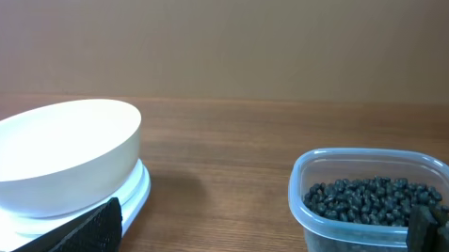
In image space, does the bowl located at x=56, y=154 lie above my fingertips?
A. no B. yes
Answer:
B.
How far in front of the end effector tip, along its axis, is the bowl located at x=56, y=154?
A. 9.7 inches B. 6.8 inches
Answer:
A.
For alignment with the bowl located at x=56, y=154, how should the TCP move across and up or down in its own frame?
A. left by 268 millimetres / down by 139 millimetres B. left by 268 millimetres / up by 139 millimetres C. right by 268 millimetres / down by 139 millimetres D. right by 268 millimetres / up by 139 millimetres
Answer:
A.
